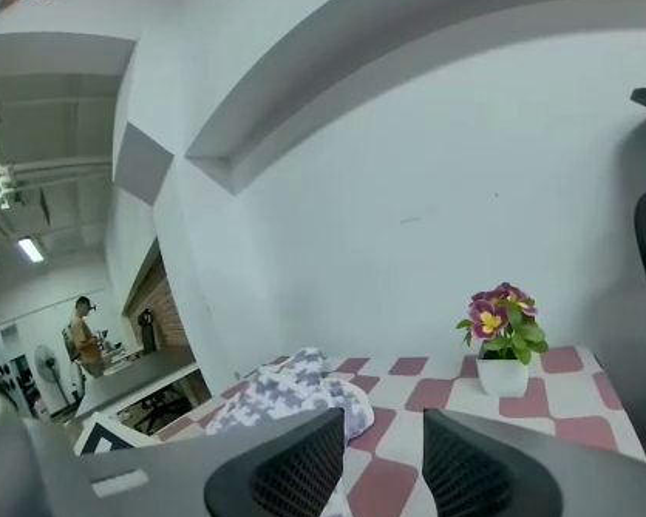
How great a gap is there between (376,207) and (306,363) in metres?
0.367

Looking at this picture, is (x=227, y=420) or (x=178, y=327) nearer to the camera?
(x=227, y=420)

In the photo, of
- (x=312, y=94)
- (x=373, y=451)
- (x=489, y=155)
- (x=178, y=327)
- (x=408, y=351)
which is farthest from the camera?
(x=178, y=327)

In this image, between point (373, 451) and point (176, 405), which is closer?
point (373, 451)

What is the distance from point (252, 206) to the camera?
794mm

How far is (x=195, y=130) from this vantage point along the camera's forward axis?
2.236 feet

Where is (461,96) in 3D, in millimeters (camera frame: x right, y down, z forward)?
(240, -322, 356)

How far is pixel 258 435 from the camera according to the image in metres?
0.066

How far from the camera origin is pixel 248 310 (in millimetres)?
786

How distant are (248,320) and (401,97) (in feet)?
2.499

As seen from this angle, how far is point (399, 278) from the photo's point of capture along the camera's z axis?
19.17 inches

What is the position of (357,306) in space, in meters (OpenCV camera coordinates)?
(0.086, 0.120, 0.571)

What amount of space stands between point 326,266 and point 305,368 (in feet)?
0.891

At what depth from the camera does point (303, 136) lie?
0.615m

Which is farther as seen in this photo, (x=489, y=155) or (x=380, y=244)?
(x=380, y=244)

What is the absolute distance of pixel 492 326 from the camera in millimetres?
214

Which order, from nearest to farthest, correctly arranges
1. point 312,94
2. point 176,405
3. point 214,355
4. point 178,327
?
point 312,94, point 214,355, point 178,327, point 176,405

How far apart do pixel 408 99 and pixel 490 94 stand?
0.162 meters

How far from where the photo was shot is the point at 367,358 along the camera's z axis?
49.5 centimetres

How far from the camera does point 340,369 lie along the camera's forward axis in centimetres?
48.5

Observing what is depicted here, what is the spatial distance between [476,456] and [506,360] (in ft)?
0.773

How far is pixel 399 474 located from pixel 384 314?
1.218 ft

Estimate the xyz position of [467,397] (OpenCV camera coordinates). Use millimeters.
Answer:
(199, 195, 247)
